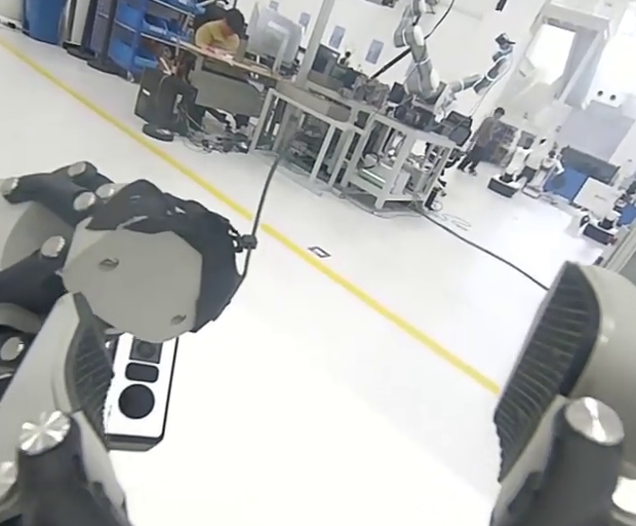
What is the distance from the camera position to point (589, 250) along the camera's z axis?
5687 mm

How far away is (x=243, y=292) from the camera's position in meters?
2.15

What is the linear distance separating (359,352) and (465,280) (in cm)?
170.3

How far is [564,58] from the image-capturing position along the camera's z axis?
6027 mm

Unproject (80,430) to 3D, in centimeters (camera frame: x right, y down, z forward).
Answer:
(-4.2, 3.0, 8.0)

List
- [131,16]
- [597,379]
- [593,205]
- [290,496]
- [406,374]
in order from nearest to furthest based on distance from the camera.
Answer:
[597,379]
[290,496]
[406,374]
[131,16]
[593,205]

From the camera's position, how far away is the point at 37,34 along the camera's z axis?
15.460ft

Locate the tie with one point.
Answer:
[262, 203]

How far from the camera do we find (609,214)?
19.875 feet

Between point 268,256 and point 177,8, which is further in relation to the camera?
point 177,8

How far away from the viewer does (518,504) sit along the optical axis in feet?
0.21

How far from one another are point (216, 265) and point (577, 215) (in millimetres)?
7615

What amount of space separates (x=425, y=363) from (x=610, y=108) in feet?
18.90

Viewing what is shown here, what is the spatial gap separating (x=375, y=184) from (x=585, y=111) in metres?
3.99

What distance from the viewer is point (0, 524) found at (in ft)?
0.24

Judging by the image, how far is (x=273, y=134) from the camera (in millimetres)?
4517

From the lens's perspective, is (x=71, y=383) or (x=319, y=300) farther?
(x=319, y=300)

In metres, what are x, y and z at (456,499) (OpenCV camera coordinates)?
(0.165, 0.283, 0.546)
